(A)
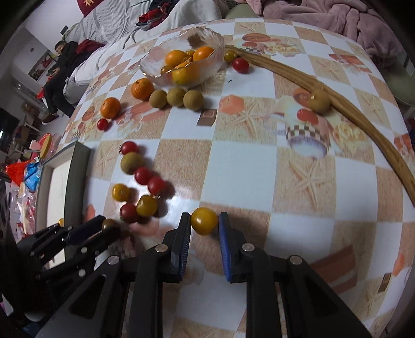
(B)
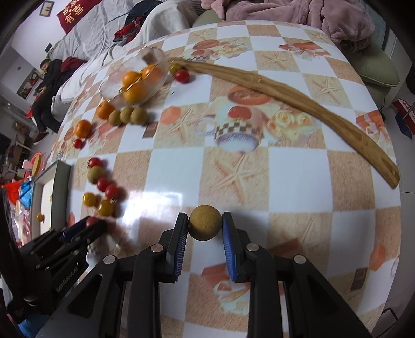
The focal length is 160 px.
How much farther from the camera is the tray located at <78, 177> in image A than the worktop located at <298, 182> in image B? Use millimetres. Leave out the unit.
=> 70
